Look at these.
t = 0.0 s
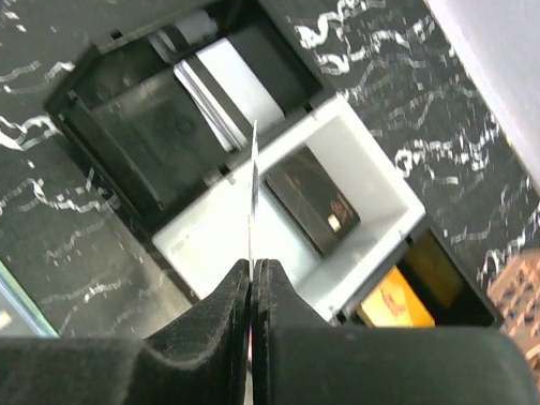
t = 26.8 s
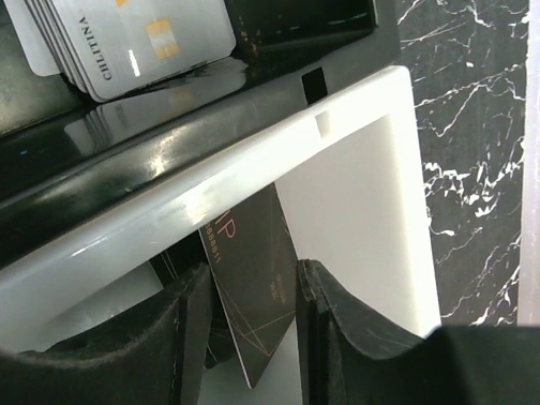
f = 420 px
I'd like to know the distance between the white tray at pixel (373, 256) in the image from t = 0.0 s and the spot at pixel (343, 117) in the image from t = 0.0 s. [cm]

11.4

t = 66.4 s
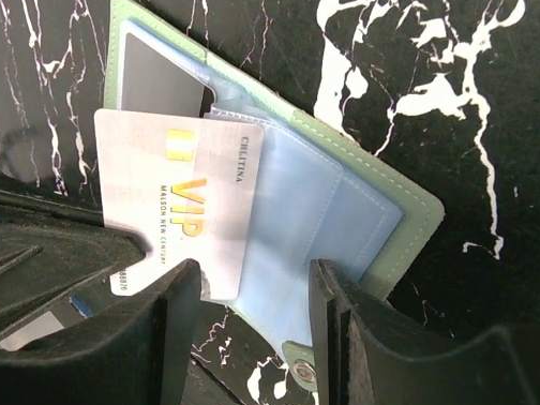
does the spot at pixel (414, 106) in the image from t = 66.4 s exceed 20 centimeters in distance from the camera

no

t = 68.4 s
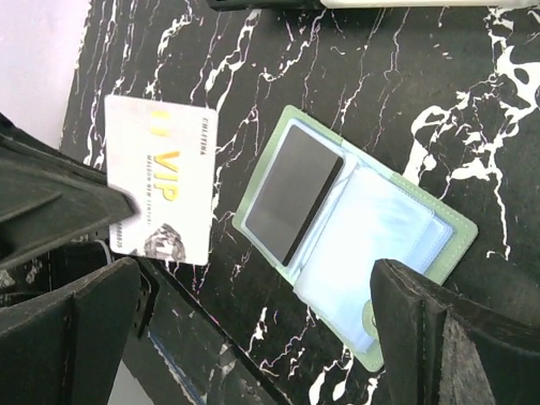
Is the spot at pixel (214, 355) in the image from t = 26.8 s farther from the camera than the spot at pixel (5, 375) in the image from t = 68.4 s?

yes

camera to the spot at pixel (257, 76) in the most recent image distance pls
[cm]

33.9

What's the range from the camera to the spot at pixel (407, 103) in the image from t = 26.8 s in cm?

11.9

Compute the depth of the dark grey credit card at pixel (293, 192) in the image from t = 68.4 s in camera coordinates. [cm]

29.0

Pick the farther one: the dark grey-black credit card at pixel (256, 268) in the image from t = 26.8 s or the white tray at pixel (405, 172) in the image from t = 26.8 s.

dark grey-black credit card

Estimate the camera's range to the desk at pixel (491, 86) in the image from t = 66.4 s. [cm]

10.3

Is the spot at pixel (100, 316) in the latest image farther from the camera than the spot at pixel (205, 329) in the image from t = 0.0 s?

yes

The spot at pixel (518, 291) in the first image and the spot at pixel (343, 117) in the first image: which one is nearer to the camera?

spot at pixel (343, 117) in the first image

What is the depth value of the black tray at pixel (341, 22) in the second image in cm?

11.6

